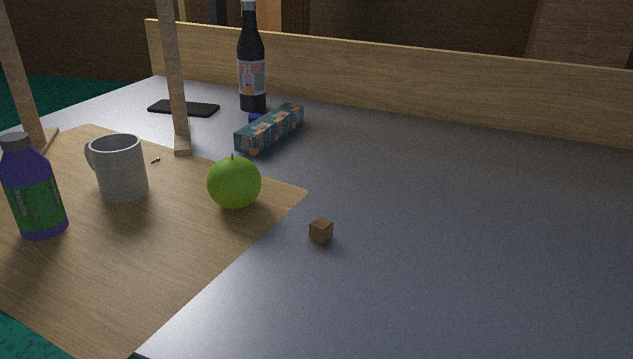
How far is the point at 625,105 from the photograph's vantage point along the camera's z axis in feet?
2.65

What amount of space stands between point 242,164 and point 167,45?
29.1 cm

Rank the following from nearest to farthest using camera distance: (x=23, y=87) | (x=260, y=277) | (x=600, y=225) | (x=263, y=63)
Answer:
(x=260, y=277) → (x=600, y=225) → (x=23, y=87) → (x=263, y=63)

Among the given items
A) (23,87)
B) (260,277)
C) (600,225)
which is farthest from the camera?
(23,87)

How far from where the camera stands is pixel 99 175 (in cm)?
59.7

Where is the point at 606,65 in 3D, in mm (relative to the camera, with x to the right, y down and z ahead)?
(1609, -631, 2335)

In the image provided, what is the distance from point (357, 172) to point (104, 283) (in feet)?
1.36

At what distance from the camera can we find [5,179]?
48.9 centimetres

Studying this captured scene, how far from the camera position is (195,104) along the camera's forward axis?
96.6cm

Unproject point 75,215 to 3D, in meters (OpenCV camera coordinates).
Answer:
(-0.333, 0.050, 0.583)

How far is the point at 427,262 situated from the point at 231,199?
269mm

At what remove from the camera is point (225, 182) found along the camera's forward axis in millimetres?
566

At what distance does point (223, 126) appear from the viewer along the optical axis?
2.886 feet

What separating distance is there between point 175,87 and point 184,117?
0.06 meters

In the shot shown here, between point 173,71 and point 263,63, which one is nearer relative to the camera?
point 173,71

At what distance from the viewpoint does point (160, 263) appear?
1.649 feet

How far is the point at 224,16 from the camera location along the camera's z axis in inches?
103.01

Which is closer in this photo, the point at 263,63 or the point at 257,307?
the point at 257,307

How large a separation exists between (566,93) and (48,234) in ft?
3.02

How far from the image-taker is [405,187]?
2.227ft

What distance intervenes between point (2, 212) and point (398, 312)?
0.55 meters

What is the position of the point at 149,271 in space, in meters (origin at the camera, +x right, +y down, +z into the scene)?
(-0.195, 0.107, 0.491)

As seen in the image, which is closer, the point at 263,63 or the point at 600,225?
the point at 600,225
